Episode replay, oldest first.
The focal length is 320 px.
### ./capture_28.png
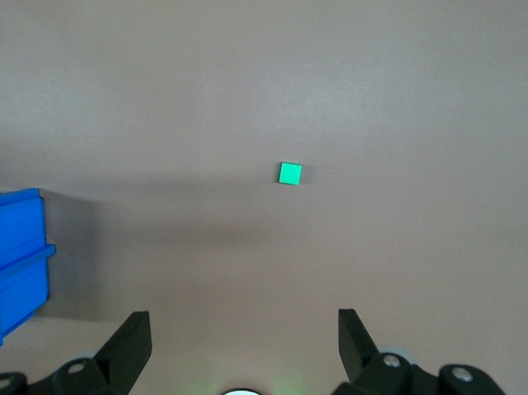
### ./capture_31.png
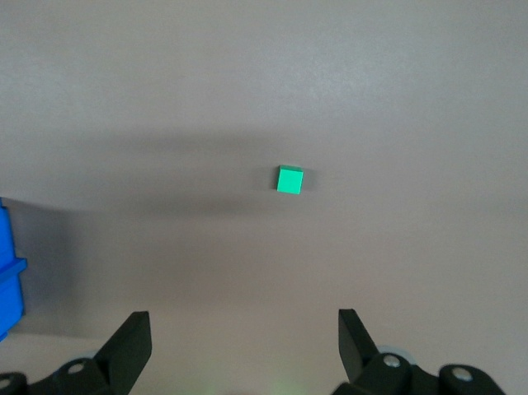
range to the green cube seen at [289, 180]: 0.491 metres
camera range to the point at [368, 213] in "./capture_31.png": 0.538 metres
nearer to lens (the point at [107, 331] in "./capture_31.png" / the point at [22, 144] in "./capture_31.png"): The point at [22, 144] in "./capture_31.png"
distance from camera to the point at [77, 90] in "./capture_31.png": 0.493 metres
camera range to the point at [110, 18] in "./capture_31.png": 0.461 metres
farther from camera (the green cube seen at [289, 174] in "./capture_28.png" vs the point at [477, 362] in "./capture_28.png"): The point at [477, 362] in "./capture_28.png"
